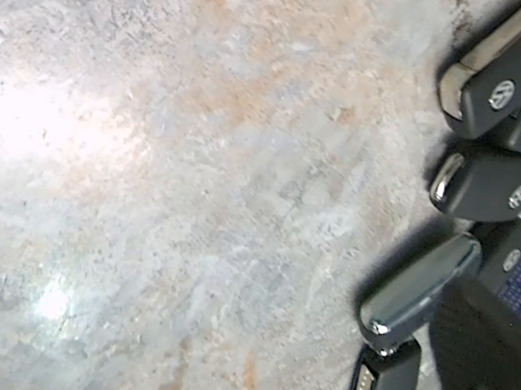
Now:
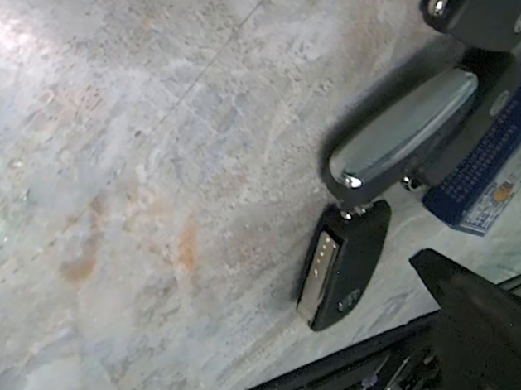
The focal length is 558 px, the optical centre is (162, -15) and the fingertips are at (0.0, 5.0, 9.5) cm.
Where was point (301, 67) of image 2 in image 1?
[331, 241]
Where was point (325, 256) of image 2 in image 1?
[365, 386]
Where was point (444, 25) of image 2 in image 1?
[445, 207]
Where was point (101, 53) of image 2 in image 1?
[188, 248]
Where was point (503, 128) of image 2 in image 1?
out of view
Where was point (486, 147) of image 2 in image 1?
[514, 292]
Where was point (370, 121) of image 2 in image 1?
[393, 278]
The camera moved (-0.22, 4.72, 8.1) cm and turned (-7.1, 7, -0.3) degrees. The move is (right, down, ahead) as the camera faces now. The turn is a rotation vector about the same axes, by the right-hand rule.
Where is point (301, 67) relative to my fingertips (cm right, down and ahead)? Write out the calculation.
Match in image 1: (331, 241)
Lens distortion: small, but non-square pixels can throw off triangulation
Estimated depth ≈ 17.0 cm
Right of the camera ≈ 4.3 cm
Down from the camera ≈ 2.3 cm
Offset = (right, down, depth) - fingertips = (4.3, 2.3, 17.0) - (0.0, 5.0, 9.5) = (4.3, -2.7, 7.5) cm
Between the fingers? no
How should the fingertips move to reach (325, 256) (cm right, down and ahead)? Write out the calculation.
Match in image 1: (365, 386)
Lens distortion: small
With the camera's turn undone = (365, 386) rotated by (7.1, -7, 0.3) degrees = (277, 279)
Disparity in x = 277 - 325 = -48 px
Pixels from centre = 277 - 162 = 115 px
Depth = (focal length * move right - pixels from centre * move ahead) / disparity = (558 * (-0.22) - 115 * 8.1) / (-48) = (-122.76 - 931.5) / (-48) = -1054.26 / (-48) = 22.0 cm
Right of the camera ≈ 6.5 cm
Down from the camera ≈ 10.0 cm
Offset = (right, down, depth) - fingertips = (6.5, 10.0, 22.0) - (0.0, 5.0, 9.5) = (6.5, 5.0, 12.5) cm
Between the fingers? no
